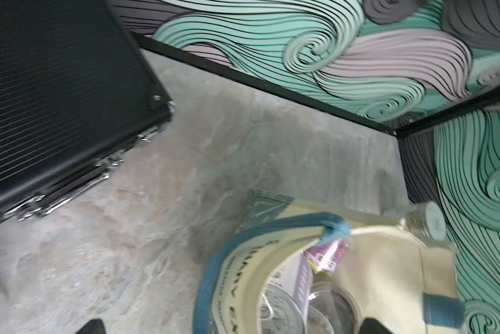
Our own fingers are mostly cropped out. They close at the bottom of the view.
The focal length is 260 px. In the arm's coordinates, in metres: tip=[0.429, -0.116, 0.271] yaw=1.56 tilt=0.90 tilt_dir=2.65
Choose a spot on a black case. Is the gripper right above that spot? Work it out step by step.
Black case: pixel (17, 88)
Going straight down, the gripper lands at: (125, 285)
Error right in the picture ≈ -0.129 m
Error up in the picture ≈ 0.178 m
Picture right, in the arm's axes = (cos(yaw), sin(yaw)) = (cos(1.56), sin(1.56)) = (0.011, 1.000)
Picture up, in the arm's axes = (-sin(yaw), cos(yaw)) = (-1.000, 0.011)
Move = error right × picture right + error up × picture up = -0.129 × (0.011, 1.000) + 0.178 × (-1.000, 0.011) = (-0.179, -0.127) m
Goal = tip + move = (0.429, -0.116) + (-0.179, -0.127) = (0.250, -0.243) m
Distance to move = √((-0.179)² + (-0.127)²) = 0.219 m
Lined up (within 0.02 m)? 0.219 ≥ 0.02, so no
